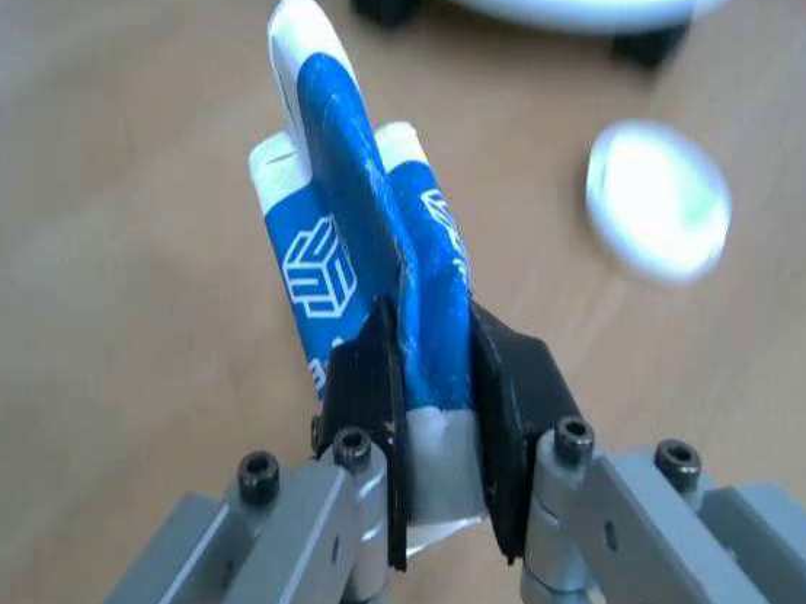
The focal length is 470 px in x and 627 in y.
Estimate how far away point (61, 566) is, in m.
0.242
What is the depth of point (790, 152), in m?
0.398
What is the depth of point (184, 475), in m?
0.264
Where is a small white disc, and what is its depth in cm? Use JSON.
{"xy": [656, 197], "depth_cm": 34.8}
